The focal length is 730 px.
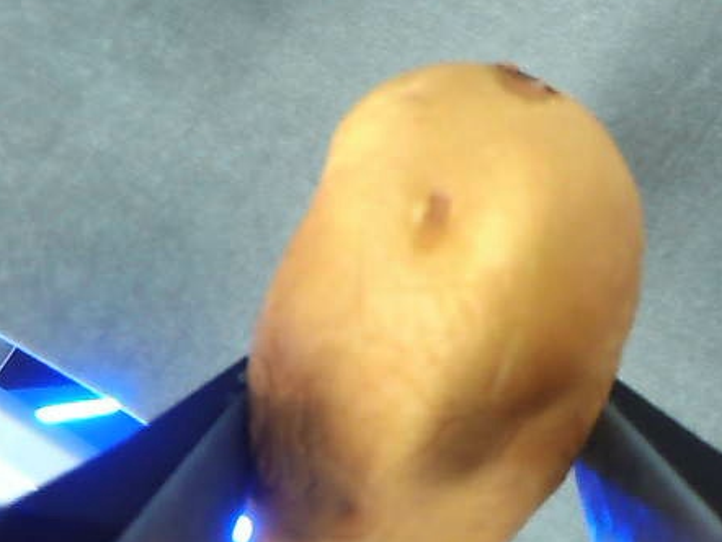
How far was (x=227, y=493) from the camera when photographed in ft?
0.354

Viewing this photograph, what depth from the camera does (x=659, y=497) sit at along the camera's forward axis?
0.300 feet

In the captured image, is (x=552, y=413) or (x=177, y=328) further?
(x=177, y=328)

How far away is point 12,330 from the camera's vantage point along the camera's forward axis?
1.111ft

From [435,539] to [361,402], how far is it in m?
0.027

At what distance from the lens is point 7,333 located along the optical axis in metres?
0.339

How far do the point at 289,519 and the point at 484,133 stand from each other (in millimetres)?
59

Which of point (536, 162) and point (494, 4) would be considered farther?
point (494, 4)

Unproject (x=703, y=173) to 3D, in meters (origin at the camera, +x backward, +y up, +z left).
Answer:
(-0.327, 0.045, -0.158)

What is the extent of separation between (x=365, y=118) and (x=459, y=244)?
0.025 metres

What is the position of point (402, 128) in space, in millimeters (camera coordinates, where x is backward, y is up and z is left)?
(-92, 18, -5)

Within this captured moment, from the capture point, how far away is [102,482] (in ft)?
0.292

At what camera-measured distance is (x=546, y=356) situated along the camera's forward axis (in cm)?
8.6

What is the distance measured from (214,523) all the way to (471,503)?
1.37 inches

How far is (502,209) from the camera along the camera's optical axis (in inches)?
3.25

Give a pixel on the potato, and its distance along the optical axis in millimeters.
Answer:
(446, 317), 83 millimeters

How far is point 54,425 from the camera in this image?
341 millimetres

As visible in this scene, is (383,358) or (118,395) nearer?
(383,358)
